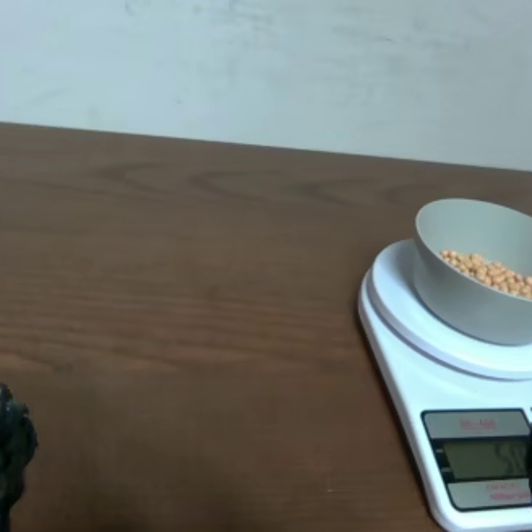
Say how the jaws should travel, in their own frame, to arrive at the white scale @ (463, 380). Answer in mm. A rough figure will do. right 107, then down 142, then forward 176
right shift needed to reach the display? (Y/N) Y
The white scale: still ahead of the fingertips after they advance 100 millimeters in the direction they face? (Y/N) Y
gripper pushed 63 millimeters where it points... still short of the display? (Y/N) Y
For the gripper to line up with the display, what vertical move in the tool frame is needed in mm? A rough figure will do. down 154
